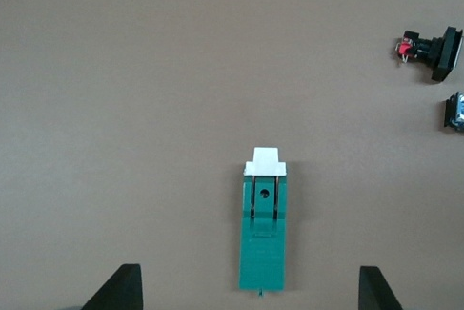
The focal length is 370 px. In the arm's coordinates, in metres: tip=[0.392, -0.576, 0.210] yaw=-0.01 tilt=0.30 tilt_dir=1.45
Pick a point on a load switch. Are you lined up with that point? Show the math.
Load switch: at (264, 229)
Where the gripper would land: (257, 254)
Offset right in the image ≈ 0.007 m
Offset up in the image ≈ 0.023 m
Image right, in the arm's axes = (cos(yaw), sin(yaw)) = (cos(-0.01), sin(-0.01)) = (1.000, -0.010)
Image up, in the arm's axes = (-sin(yaw), cos(yaw)) = (0.010, 1.000)
Move = offset right × image right + offset up × image up = 0.007 × (1.000, -0.010) + 0.023 × (0.010, 1.000) = (0.007, 0.023) m
New position = tip + move = (0.392, -0.576) + (0.007, 0.023) = (0.399, -0.553) m
Length of the move = √(0.007² + 0.023²) = 0.024 m
Lined up (within 0.02 m)? 0.024 ≥ 0.02, so no
